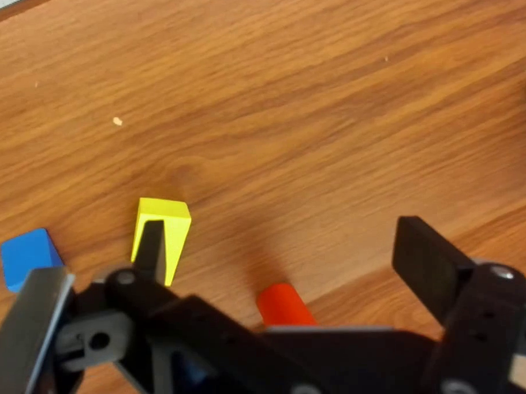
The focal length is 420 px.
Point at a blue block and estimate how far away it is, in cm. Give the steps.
Position in the image: (29, 253)
Edge pixels: (3, 270), (53, 245)
Size in pixels = sqrt((53 - 3)**2 + (270 - 245)**2) = 56 px
Physical size ~ 3.1 cm
Distance from the camera = focal length * physical size / size in pixels = 420 * 3.1 / 56 = 23.2 cm
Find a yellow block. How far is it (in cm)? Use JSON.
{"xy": [165, 210], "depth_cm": 24.9}
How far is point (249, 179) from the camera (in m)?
0.269
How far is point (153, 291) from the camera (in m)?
0.108
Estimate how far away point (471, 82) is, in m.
0.270
